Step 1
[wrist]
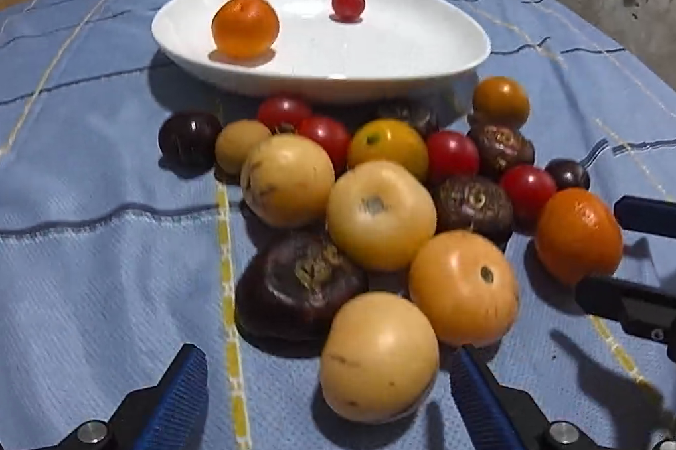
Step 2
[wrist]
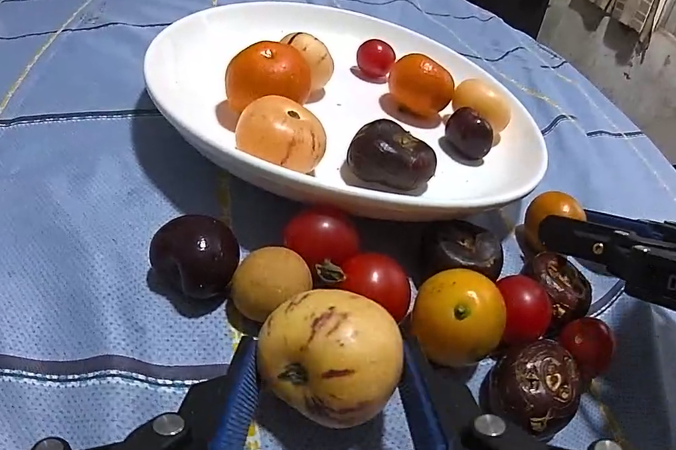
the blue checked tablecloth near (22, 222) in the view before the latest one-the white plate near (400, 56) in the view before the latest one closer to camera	The blue checked tablecloth.
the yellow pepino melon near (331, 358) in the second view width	4.1cm.
